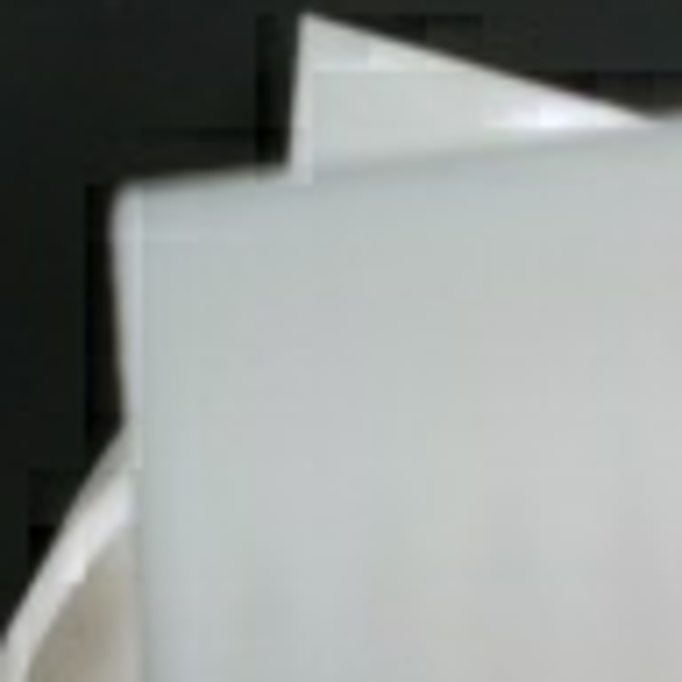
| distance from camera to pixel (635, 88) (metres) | 0.157 |
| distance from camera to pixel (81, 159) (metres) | 0.154 |
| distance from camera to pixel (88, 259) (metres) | 0.155 |
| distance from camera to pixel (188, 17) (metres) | 0.154 |
